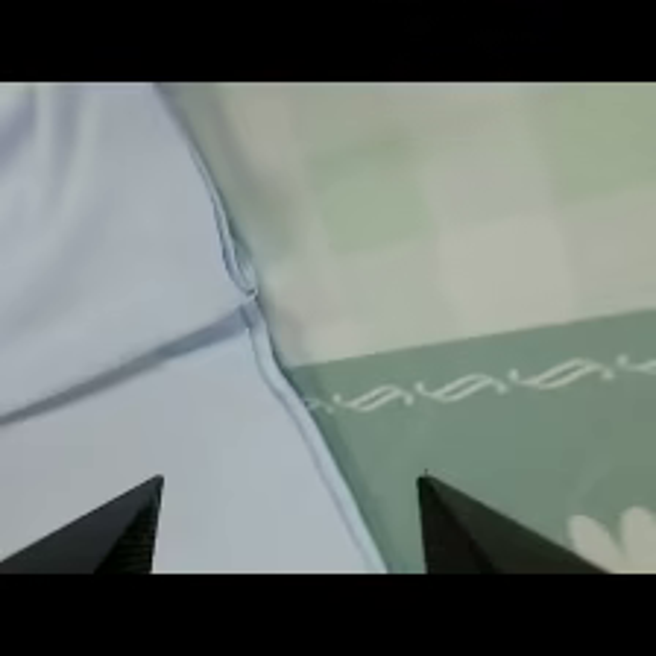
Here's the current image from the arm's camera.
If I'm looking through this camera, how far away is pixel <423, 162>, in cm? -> Roughly 24.3 cm from the viewpoint.
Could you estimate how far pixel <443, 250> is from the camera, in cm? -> The depth is 25.1 cm.
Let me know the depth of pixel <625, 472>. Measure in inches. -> Estimated at 9.8 in.
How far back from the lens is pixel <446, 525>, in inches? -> Maybe 6.7 in.
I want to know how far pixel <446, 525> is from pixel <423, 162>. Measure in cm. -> The distance is about 13.5 cm.
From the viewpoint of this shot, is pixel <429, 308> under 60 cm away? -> yes
